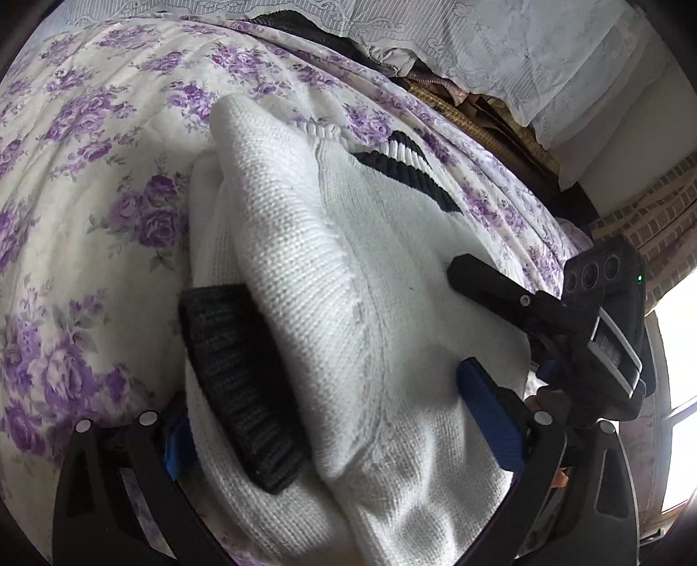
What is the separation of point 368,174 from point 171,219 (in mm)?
100

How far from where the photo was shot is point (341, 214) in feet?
0.347

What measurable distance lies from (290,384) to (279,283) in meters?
0.026

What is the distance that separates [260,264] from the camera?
0.064 meters

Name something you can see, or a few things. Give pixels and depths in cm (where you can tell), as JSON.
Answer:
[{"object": "white knit sweater", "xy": [305, 243], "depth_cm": 7.1}, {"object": "floral bedspread", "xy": [87, 173]}, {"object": "black cuff", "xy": [244, 384]}]

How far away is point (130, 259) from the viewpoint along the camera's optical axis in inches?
3.07

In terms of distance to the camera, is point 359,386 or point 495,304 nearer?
point 359,386

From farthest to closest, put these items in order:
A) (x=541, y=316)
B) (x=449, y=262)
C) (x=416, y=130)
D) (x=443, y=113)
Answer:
(x=443, y=113) > (x=416, y=130) > (x=449, y=262) > (x=541, y=316)

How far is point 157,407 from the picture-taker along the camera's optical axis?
2.60 inches

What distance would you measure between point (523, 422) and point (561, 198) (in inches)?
38.32

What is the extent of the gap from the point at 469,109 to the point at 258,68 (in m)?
0.505

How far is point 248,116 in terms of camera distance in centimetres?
7.5

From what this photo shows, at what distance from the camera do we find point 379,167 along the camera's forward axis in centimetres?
14.4

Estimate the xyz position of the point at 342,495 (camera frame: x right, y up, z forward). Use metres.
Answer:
(-0.002, -0.067, 0.065)

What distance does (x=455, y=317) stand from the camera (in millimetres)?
114

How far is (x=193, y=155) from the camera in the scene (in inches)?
4.69

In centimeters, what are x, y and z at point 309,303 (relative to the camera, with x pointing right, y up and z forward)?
(-1.0, -0.5, 6.7)

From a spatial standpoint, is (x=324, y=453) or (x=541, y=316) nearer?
(x=324, y=453)
